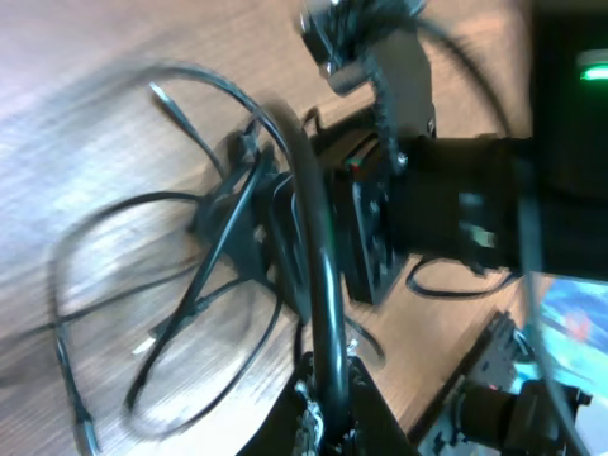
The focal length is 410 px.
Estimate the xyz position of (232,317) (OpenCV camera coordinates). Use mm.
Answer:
(-64, 80, 378)

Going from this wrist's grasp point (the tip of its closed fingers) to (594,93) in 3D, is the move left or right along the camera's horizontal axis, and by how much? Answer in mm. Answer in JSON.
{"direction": "right", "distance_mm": 68}

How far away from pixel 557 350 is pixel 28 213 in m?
1.199

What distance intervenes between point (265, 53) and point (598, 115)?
1.236ft

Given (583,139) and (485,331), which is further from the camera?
(485,331)

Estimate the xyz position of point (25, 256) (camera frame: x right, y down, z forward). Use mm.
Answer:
(-199, 20, 310)

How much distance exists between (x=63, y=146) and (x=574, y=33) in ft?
1.125

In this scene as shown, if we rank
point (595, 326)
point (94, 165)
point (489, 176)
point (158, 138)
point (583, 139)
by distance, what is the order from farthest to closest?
point (595, 326) → point (158, 138) → point (94, 165) → point (489, 176) → point (583, 139)

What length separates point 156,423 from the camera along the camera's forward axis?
0.338 meters

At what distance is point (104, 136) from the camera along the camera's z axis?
345mm

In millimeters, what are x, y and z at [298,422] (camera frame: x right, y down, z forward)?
(-1, 30, 63)

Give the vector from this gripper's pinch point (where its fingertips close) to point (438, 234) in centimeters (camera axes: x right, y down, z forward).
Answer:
(4.9, -3.1, 7.2)

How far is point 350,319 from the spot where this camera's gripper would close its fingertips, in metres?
0.352

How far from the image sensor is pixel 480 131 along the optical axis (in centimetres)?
59.2

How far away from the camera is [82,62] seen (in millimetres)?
344

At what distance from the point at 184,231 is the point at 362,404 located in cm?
32.0

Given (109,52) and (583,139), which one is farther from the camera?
(109,52)

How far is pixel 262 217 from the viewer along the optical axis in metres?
0.171

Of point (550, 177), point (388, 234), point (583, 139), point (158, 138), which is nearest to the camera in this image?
point (583, 139)

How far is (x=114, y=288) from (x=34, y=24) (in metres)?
0.211

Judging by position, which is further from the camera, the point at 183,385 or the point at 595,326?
the point at 595,326

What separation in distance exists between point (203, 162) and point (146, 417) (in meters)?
0.217

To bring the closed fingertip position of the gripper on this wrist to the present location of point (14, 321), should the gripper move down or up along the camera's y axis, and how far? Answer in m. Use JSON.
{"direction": "down", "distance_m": 0.031}

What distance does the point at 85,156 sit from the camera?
1.104ft

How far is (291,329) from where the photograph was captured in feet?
1.328

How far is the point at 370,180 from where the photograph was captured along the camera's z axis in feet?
0.525

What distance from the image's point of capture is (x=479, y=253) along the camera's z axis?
0.533 feet
